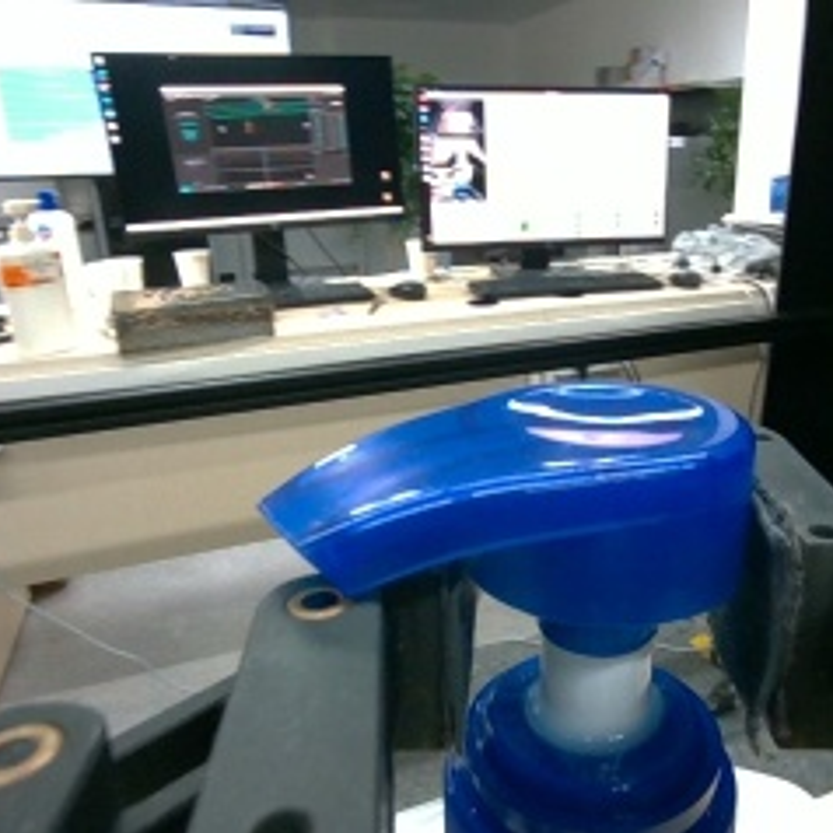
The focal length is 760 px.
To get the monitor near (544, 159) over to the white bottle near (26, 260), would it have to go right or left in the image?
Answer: left
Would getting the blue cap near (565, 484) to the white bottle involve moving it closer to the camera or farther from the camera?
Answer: farther
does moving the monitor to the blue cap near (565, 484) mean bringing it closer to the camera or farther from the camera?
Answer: closer
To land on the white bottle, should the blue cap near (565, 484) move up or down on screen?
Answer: up
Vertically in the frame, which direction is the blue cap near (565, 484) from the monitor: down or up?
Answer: down
